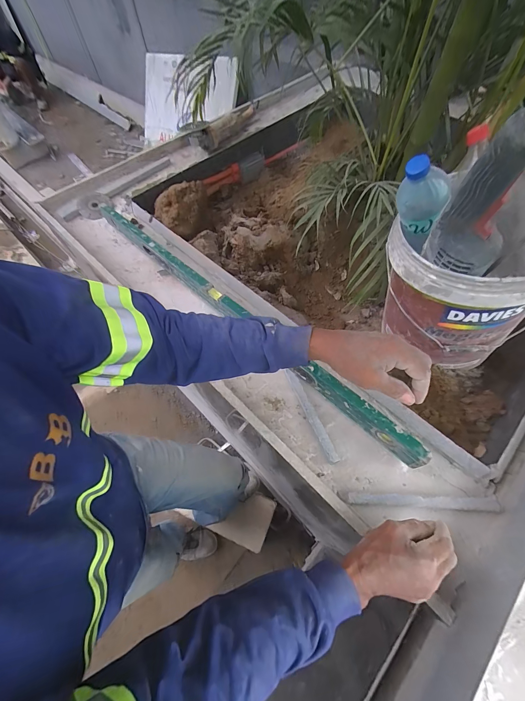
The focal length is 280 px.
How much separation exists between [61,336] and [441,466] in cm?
59.1

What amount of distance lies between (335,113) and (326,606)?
1.315 m

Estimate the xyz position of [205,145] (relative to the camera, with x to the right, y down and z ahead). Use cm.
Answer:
(-19.8, -71.9, 98.4)

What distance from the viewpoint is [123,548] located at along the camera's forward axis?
434mm

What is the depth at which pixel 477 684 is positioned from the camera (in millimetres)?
297

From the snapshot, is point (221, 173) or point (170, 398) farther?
point (170, 398)

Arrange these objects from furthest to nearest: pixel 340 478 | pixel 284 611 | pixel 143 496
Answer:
pixel 143 496
pixel 340 478
pixel 284 611

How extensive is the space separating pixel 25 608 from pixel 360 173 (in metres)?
0.962

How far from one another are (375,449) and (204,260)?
23.42 inches

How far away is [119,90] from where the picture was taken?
80.55 inches

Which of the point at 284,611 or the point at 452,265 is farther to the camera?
the point at 452,265

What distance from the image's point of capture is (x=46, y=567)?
0.780 feet

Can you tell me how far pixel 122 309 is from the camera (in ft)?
1.092

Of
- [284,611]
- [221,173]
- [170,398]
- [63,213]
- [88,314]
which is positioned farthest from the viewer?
[170,398]

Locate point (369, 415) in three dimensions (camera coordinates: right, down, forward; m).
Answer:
(0.178, 0.108, 0.466)

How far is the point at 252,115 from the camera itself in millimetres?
1153

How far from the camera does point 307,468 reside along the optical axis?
18.78 inches

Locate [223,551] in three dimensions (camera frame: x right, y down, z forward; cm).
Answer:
(-16.0, 83.3, 116.3)

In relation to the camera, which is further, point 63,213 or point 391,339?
point 63,213

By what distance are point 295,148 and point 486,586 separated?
4.471 feet

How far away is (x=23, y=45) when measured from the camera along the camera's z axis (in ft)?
5.749

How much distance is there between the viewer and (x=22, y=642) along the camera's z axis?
20.0 centimetres

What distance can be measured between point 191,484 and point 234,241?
0.624 meters
